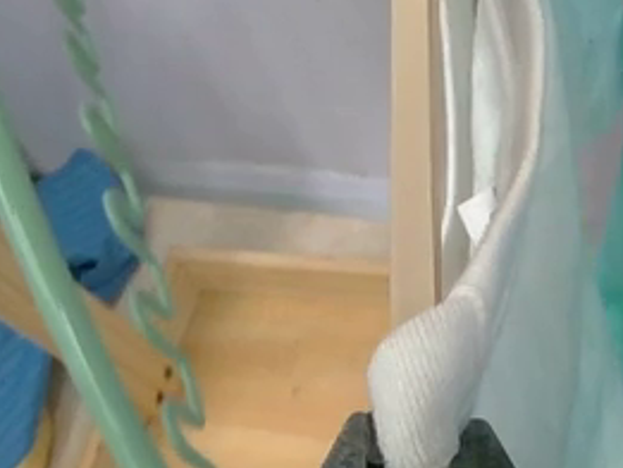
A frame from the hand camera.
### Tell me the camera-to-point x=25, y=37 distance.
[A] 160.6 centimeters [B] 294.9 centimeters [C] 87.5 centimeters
C

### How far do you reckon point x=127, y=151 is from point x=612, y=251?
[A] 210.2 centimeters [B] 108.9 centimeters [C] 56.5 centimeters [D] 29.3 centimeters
C

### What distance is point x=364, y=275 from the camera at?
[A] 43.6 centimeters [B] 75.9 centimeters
B

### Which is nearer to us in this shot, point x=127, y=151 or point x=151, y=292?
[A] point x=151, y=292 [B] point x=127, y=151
A

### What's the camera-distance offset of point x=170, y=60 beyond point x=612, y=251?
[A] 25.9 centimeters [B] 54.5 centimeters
A

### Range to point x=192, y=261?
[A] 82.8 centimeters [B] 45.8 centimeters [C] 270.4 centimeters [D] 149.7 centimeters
A

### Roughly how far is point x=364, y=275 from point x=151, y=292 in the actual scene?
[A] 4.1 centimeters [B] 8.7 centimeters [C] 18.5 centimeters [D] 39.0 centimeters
C

